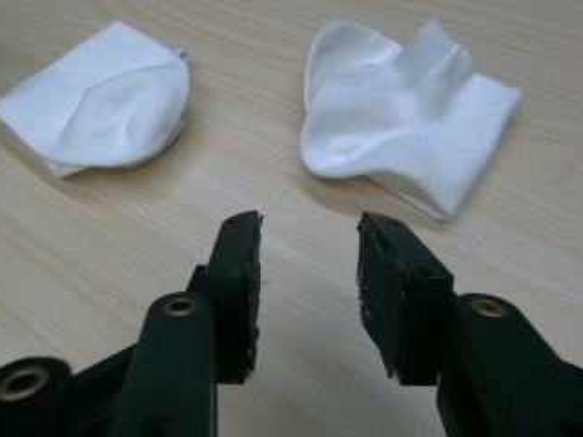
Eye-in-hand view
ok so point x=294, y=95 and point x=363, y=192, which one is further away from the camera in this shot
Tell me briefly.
Point x=294, y=95 lies farther out.
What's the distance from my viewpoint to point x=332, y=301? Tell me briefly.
Around 0.144 m.
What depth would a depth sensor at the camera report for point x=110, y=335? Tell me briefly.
Close to 0.136 m.
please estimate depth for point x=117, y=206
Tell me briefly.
That's 0.166 m.
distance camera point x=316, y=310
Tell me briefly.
Point x=316, y=310 sits about 0.142 m away.
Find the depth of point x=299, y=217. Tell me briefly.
It's about 0.164 m away.
